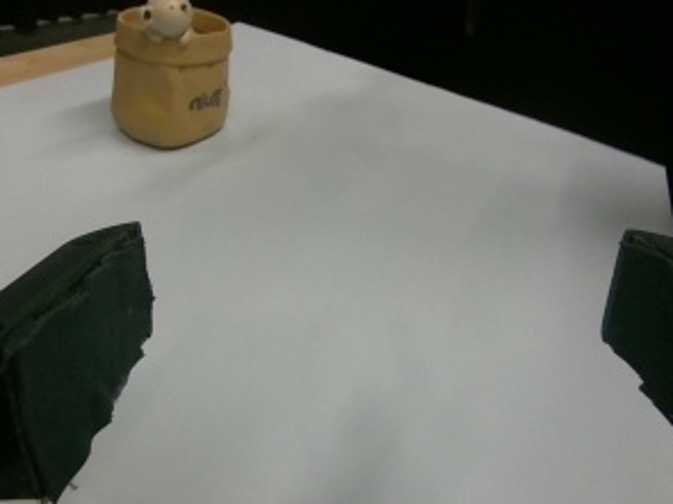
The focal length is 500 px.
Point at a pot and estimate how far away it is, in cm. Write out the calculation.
Position in the image: (172, 78)
Opposite edges: (116, 61), (230, 66)
Apparent size = sqrt((230 - 116)^2 + (66 - 61)^2) = 114 px
True size: about 7.5 cm
Distance = focal length * true size / apparent size = 500 * 7.5 / 114 = 32.9 cm
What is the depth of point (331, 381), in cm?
21.8
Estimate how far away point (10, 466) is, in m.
0.06
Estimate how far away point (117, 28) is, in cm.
31.6
